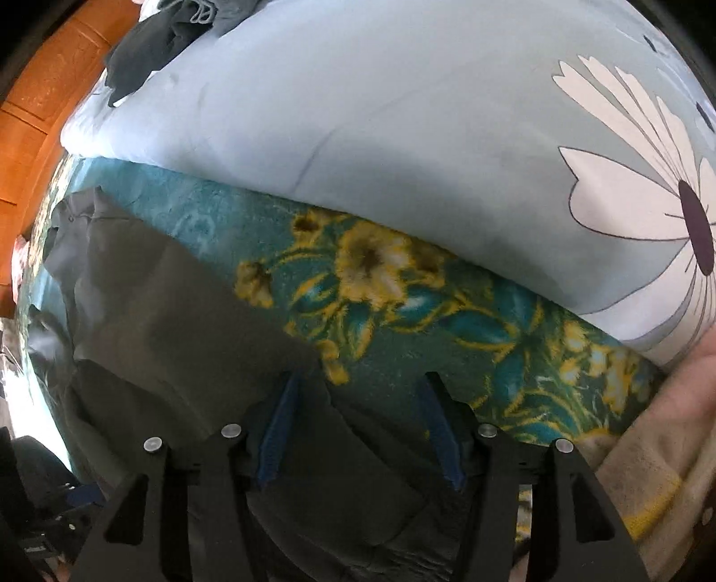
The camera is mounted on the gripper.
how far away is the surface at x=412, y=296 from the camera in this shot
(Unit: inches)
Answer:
around 5.8 inches
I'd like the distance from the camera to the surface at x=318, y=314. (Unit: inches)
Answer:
around 6.1 inches
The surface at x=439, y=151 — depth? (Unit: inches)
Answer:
around 4.1 inches
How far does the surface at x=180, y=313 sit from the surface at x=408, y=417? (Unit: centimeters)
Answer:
around 15.3 centimeters
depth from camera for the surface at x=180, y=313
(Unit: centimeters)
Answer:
around 15.0 centimeters
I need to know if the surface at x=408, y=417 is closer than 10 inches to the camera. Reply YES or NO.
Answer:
YES
